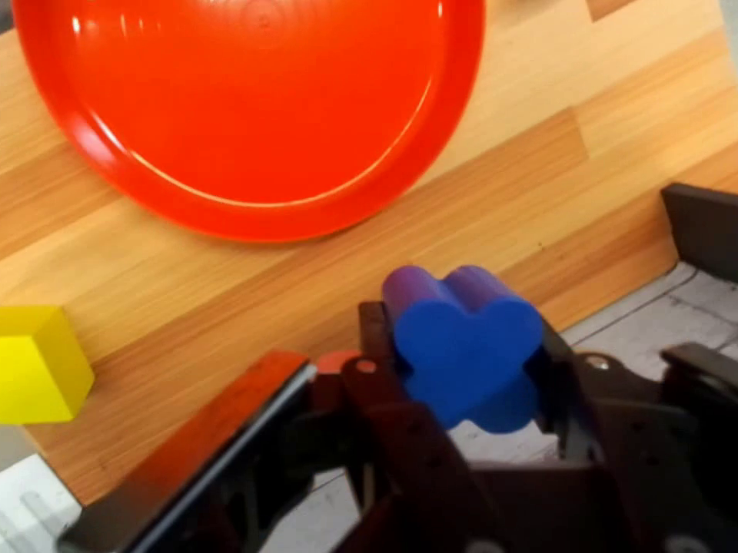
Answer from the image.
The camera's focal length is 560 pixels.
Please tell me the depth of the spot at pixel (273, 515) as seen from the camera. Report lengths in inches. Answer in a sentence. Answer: The distance from the camera to the spot at pixel (273, 515) is 4.4 in.
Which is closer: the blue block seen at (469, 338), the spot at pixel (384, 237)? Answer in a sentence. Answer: Between the blue block seen at (469, 338) and the spot at pixel (384, 237), the lens is nearest to the blue block seen at (469, 338).
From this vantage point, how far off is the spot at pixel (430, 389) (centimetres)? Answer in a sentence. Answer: Relative to the camera, the spot at pixel (430, 389) sits at a depth of 14.2 cm.
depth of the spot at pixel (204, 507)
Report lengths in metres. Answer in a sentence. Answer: The spot at pixel (204, 507) appears at a camera distance of 0.085 m.
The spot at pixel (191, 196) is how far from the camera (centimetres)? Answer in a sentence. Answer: From the lens, the spot at pixel (191, 196) is about 24.4 cm away.
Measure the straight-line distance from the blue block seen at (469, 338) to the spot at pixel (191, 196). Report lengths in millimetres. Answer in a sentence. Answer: The real-world distance between the blue block seen at (469, 338) and the spot at pixel (191, 196) is approximately 154 mm.
